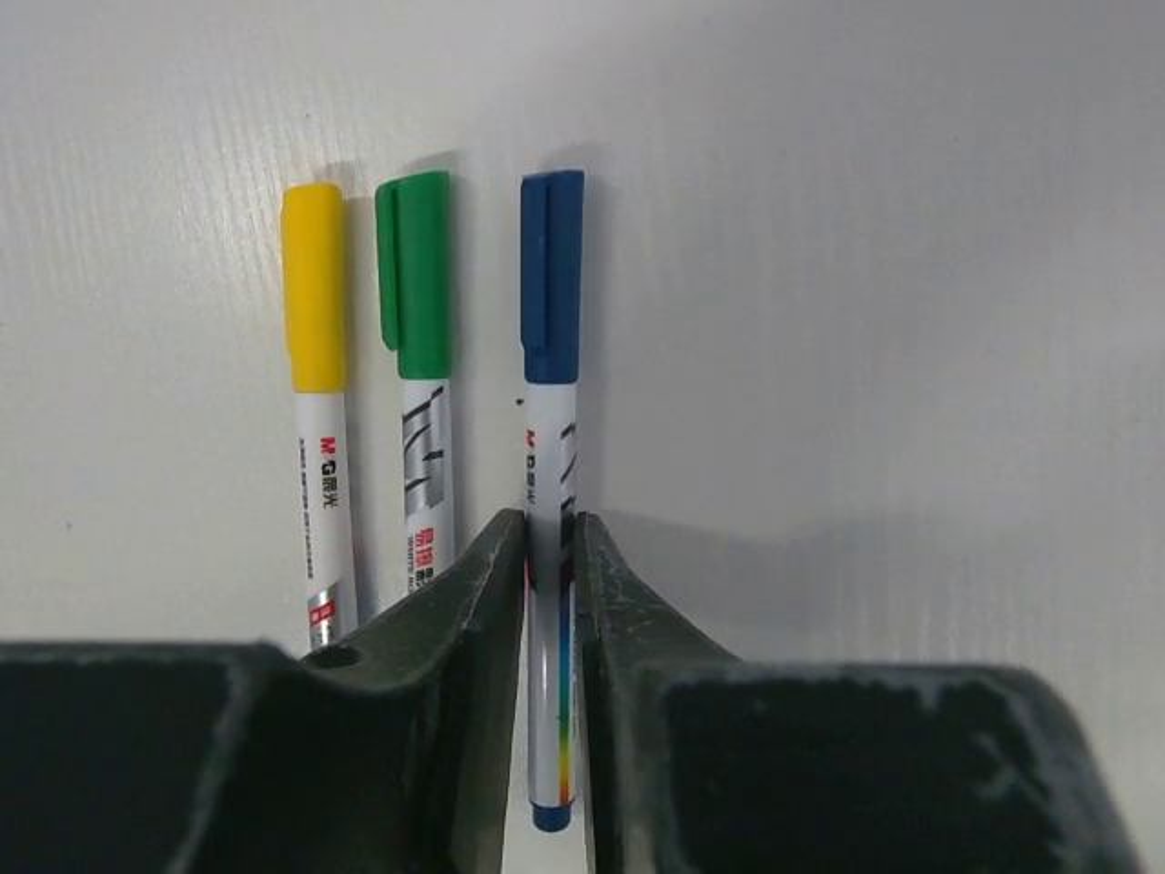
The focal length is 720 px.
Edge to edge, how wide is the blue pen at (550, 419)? About 0.4 inches.
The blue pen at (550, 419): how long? About 5.5 inches.
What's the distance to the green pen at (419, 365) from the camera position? About 5.7 inches.
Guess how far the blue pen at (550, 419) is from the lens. About 5.6 inches.
